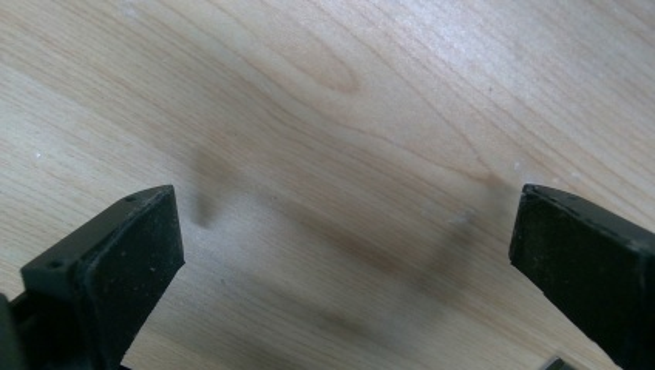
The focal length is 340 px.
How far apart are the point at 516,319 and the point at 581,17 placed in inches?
3.51

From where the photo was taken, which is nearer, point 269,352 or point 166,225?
point 166,225

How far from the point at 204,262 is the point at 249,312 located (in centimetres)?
2.2

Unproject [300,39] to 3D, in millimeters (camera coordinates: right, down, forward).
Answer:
(-7, -37, 85)

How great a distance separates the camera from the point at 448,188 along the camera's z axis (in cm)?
9.5

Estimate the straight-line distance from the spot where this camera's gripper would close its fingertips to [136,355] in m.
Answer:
0.091

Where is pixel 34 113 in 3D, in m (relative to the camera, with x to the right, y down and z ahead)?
(-0.080, -0.020, 0.091)

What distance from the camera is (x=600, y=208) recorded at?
70 mm

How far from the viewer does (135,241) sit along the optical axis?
65 millimetres

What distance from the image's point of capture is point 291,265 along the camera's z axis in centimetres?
10.4

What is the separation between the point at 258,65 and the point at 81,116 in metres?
0.051

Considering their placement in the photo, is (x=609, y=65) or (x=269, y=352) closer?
(x=609, y=65)

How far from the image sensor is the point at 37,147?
0.308 ft

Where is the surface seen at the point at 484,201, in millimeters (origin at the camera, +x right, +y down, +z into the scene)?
(45, 5, 96)

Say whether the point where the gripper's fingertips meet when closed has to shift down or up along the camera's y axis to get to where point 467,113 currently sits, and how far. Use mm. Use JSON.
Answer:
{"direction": "up", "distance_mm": 26}

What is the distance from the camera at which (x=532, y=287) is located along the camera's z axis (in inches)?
4.13

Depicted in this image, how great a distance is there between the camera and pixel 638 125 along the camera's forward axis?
0.293 feet

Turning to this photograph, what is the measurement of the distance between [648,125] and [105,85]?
145mm

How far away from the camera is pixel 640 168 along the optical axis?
9.3 centimetres

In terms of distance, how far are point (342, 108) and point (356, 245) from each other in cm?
4.1

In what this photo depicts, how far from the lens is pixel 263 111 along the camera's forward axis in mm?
90

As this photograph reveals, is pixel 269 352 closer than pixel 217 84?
No

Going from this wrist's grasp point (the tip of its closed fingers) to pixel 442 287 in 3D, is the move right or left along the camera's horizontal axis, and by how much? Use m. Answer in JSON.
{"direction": "right", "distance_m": 0.027}

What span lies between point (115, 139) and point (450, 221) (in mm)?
98

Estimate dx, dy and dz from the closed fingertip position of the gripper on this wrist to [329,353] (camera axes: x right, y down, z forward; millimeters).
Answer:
(-8, 51, 0)
